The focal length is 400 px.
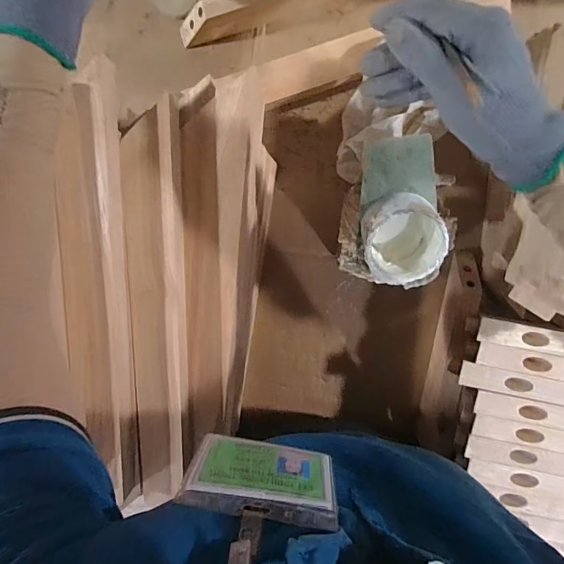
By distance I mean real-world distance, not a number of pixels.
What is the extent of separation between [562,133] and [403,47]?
110 mm

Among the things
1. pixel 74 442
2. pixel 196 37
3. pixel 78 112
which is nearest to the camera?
pixel 74 442

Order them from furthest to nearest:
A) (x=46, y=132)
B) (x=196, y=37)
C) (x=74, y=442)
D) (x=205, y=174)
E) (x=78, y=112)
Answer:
(x=196, y=37) > (x=205, y=174) > (x=78, y=112) > (x=46, y=132) > (x=74, y=442)

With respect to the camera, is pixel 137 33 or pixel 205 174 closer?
pixel 205 174

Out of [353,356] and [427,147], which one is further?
[353,356]

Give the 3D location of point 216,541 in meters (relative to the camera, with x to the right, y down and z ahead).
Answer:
(-0.035, 0.139, 0.215)

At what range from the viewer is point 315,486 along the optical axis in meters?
0.271

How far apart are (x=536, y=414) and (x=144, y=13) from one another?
76.7 centimetres

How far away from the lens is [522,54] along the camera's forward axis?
0.768 feet

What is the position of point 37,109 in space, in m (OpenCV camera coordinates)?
(-0.165, -0.116, 0.269)

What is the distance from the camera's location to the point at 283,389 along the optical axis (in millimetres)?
634

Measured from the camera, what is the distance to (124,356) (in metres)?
0.427

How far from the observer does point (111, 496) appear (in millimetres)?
248

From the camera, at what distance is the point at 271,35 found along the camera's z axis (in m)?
0.576

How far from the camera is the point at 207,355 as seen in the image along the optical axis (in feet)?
1.503

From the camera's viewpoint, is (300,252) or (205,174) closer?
(205,174)

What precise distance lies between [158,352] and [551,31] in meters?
0.558

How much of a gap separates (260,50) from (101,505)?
0.591m

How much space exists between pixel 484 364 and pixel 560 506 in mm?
210

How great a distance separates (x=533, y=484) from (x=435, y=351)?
0.199m

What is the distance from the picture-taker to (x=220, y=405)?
467mm

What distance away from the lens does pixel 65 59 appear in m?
0.274

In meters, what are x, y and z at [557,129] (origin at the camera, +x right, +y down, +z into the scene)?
(0.163, -0.090, 0.236)
